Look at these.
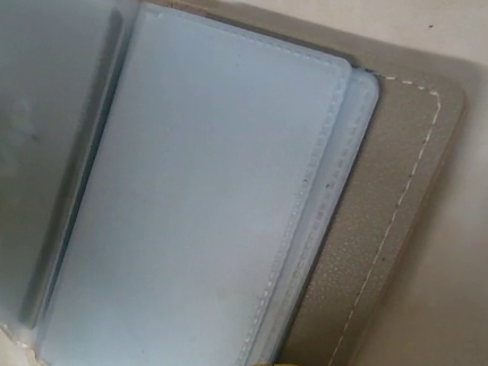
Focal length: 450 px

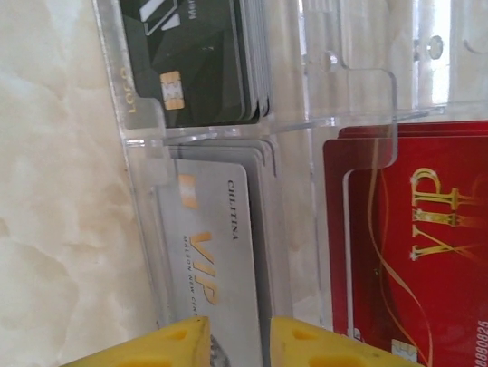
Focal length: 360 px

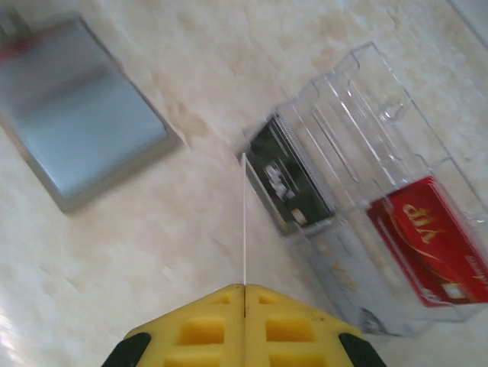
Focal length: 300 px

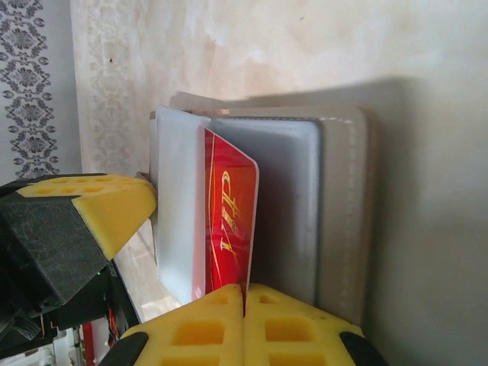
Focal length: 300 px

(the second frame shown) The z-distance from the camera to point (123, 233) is 13.5 centimeters.
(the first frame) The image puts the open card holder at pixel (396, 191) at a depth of 8.1 centimeters.
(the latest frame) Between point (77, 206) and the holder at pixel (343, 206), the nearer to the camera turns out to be the holder at pixel (343, 206).
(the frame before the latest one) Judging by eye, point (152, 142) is 25.0 centimeters from the camera.
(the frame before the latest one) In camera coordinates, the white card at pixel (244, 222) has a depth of 25.6 centimeters.
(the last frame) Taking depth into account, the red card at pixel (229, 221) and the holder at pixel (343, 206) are 3.9 centimeters apart.
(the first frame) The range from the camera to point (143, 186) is 10.2 centimeters.
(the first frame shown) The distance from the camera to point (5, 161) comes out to 12.7 centimeters.
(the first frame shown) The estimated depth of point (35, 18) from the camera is 12.2 centimeters.
